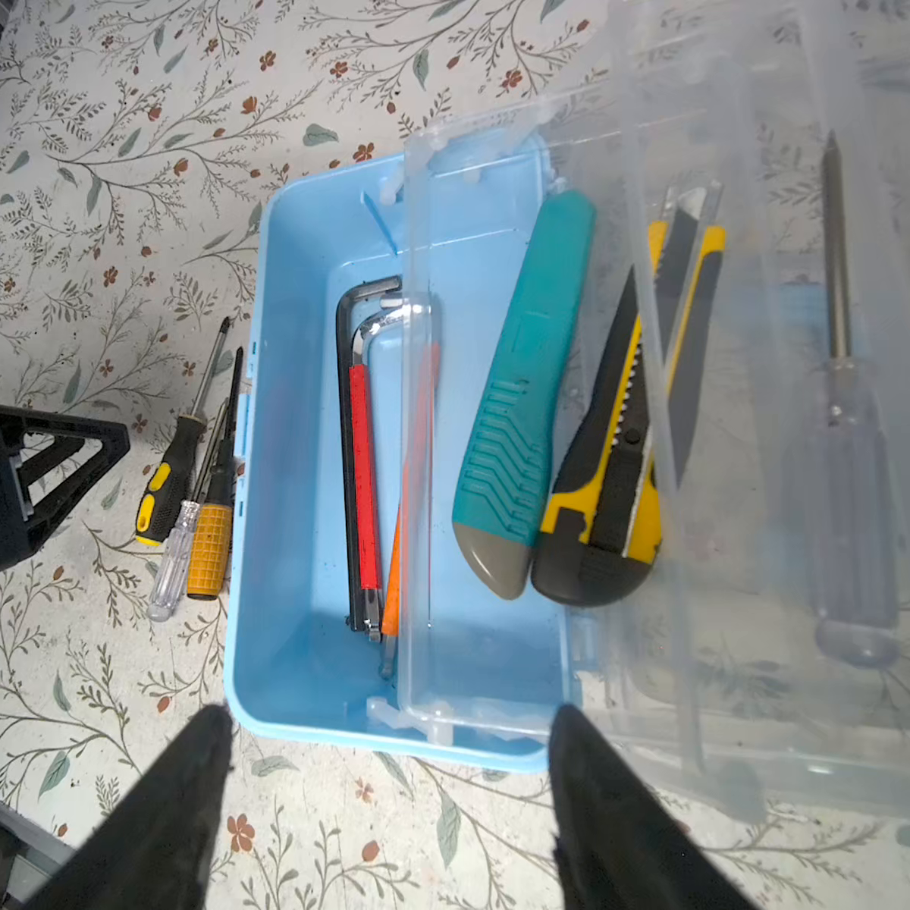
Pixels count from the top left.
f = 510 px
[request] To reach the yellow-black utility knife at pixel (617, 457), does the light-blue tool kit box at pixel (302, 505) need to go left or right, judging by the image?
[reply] Right
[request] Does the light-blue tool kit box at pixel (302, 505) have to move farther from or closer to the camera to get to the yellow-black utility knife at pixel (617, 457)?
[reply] Closer
